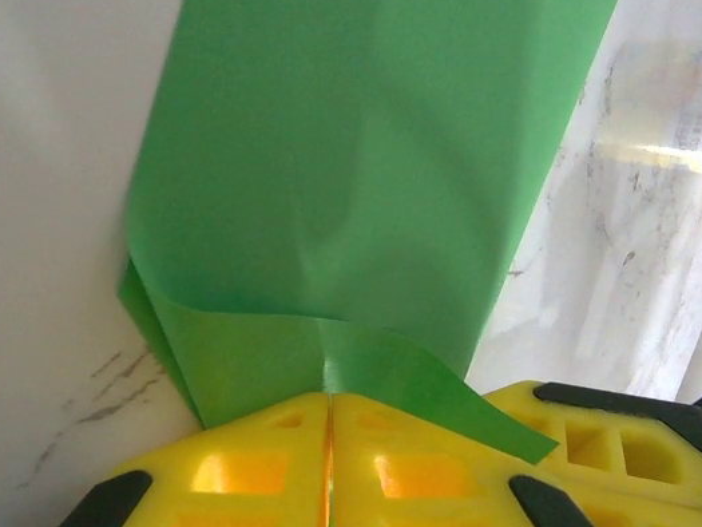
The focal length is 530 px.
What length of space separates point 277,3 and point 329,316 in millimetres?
48

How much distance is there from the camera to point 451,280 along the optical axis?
0.378 feet

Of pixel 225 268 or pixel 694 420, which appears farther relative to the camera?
pixel 694 420

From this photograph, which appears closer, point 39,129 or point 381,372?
point 39,129

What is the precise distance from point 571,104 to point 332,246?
0.287 feet

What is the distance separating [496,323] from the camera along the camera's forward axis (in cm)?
14.5

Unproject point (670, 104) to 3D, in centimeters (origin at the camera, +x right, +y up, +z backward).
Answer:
(12.5, 6.2, -20.8)

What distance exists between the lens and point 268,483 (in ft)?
0.234

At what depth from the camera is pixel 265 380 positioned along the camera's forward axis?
7.9 centimetres

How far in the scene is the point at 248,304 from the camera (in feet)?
0.243

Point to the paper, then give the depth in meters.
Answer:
(368, 139), 0.082 meters

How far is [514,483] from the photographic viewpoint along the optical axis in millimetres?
63

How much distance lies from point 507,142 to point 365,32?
0.052m

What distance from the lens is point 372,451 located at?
0.069 meters

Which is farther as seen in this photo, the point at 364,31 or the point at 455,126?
the point at 455,126

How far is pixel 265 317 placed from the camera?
7.6cm

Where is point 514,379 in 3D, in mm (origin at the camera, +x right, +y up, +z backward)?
(52, -37, -169)

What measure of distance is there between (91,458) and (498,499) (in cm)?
4.9
